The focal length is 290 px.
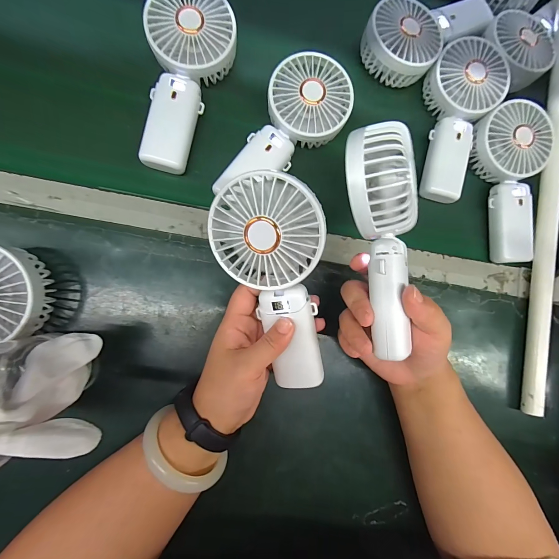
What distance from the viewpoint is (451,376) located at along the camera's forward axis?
0.855ft

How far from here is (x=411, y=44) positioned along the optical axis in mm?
325

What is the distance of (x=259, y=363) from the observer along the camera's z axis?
8.82 inches

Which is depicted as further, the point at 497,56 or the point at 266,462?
the point at 497,56

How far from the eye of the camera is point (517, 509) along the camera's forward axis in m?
0.256

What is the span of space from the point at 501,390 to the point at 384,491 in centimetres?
17.9

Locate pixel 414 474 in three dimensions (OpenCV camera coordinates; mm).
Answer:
(136, 197, 295)

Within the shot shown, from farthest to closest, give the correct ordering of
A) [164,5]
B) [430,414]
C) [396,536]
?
[396,536] → [164,5] → [430,414]

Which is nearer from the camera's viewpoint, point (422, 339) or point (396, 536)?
point (422, 339)

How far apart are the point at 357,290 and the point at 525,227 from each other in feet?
0.837

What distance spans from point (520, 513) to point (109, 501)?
34.2 cm

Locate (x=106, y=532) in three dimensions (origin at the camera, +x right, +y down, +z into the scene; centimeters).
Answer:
(-12.6, 18.4, 21.3)

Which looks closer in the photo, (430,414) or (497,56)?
(430,414)

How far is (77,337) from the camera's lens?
0.699ft

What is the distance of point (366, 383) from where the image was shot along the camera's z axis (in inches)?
12.66

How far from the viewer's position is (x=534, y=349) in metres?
0.335

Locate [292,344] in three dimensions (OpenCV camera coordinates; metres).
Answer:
(0.011, 0.055, 0.248)

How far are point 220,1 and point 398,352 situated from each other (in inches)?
14.71

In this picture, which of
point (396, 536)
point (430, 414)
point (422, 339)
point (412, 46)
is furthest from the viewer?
point (396, 536)

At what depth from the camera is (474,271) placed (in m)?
0.351

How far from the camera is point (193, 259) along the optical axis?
29.9 cm

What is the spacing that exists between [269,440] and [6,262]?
0.281m

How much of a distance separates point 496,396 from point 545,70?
0.393 meters
